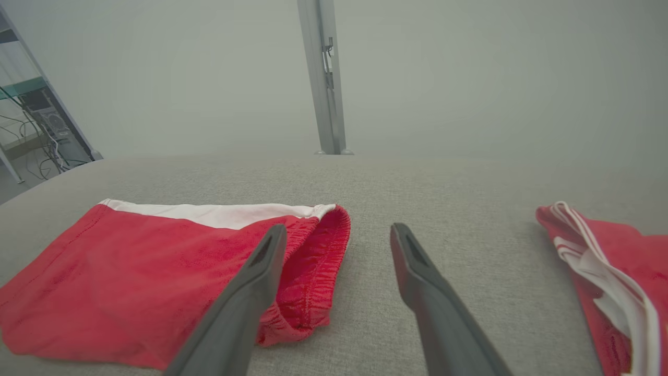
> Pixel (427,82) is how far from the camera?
21.2 in
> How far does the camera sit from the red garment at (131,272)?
7.6 in
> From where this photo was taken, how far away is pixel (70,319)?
6.9 in
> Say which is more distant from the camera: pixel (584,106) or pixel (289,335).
Pixel (584,106)
